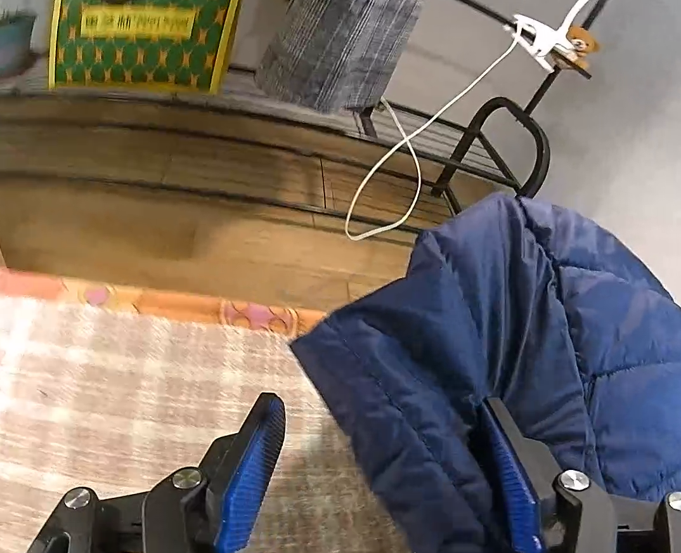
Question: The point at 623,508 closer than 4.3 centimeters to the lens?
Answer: no

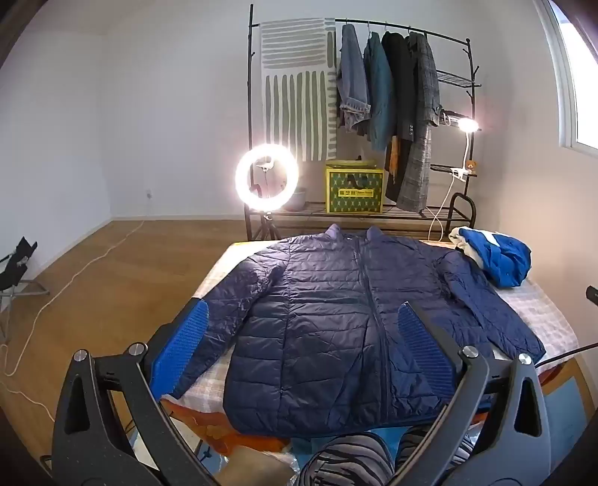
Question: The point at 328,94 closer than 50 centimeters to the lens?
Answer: no

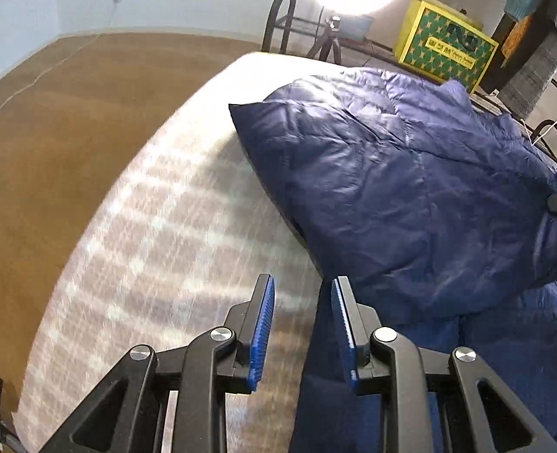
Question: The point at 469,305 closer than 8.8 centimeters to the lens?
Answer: no

